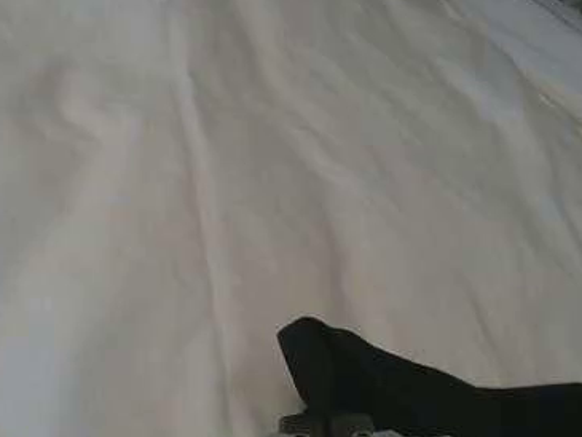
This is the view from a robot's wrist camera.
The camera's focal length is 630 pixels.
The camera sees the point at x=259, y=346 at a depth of 28.7 centimetres.
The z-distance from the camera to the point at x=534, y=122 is 73.7 centimetres.
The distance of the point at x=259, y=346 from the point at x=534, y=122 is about 56.4 centimetres.
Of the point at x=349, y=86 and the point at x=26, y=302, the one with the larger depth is the point at x=349, y=86.
